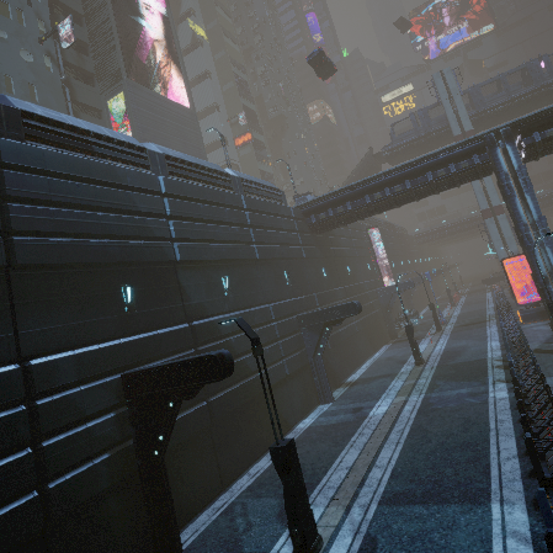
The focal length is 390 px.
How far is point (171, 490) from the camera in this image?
506 inches

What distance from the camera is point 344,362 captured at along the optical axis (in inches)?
1075

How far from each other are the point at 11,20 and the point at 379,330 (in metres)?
37.2

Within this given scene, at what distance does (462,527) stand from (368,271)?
101ft

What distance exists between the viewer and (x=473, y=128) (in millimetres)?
42472

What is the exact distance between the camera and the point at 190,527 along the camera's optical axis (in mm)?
12800

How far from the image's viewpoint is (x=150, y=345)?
518 inches

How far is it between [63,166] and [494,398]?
1775 cm

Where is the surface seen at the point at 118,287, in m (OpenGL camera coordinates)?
(-5.05, -0.27, -12.85)

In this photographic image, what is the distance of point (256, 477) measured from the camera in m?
15.1

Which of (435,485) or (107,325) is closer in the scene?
(435,485)

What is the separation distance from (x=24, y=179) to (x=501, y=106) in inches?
1886

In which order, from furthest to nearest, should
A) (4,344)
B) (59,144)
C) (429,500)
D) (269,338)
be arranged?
(269,338) > (59,144) > (429,500) > (4,344)

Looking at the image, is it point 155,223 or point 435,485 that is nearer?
point 435,485

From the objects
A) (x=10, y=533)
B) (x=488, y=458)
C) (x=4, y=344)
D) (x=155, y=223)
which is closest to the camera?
(x=10, y=533)

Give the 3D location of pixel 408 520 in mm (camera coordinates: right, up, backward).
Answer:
(3162, -5727, -10024)

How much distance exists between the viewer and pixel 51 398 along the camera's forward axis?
33.3ft

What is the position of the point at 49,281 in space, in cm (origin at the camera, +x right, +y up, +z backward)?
(-617, -6, -1094)

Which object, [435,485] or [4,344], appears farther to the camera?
[435,485]

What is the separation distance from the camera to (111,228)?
42.2 ft

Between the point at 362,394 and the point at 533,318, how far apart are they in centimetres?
1528

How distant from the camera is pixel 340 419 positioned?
62.2ft

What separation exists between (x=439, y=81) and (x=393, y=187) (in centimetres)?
2819
